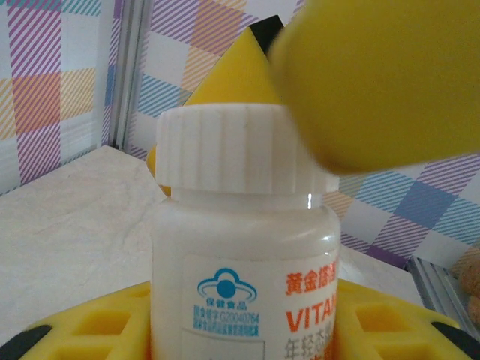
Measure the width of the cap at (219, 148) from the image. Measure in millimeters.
Approximately 15 millimeters
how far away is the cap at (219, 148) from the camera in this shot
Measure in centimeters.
Approximately 5.0 centimeters
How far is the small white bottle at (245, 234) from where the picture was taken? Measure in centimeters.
Approximately 5.2 centimeters
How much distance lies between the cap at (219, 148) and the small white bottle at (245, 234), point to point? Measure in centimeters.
Approximately 1.6 centimeters
